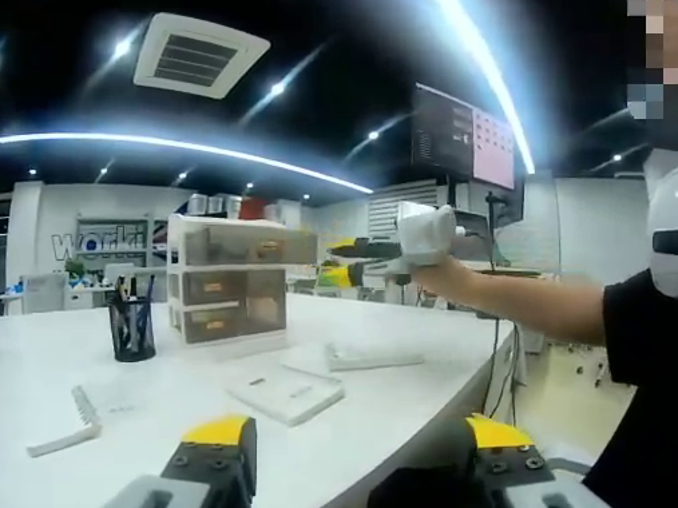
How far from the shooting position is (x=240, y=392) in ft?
0.860

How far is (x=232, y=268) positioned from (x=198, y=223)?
0.105 meters

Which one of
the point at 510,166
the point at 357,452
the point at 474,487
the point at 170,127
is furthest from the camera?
the point at 170,127

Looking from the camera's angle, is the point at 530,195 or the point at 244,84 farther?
the point at 530,195

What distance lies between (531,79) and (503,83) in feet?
1.754

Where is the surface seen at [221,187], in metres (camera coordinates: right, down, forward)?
(-2.462, -1.426, 5.462)

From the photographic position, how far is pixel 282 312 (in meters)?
0.584

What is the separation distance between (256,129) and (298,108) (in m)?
0.710

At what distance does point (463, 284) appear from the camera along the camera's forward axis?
350mm

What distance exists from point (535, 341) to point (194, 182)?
6091 millimetres

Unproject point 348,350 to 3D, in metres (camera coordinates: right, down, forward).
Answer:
(0.013, 0.143, 0.402)

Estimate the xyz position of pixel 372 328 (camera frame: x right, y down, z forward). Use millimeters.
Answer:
(76, 171, 632)

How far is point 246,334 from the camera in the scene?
0.514 meters

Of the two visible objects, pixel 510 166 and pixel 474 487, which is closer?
pixel 474 487

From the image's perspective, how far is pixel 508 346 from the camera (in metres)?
0.528

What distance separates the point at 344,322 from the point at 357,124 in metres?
3.337

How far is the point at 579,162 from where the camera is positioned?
3187mm

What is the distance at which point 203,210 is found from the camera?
4693 millimetres

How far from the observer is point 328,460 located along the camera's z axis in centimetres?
16.7

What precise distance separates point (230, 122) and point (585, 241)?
215.54 inches

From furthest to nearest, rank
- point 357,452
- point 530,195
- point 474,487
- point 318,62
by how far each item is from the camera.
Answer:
point 530,195 → point 318,62 → point 357,452 → point 474,487

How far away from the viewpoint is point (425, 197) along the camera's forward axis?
16.761 feet

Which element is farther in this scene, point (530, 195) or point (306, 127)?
point (530, 195)
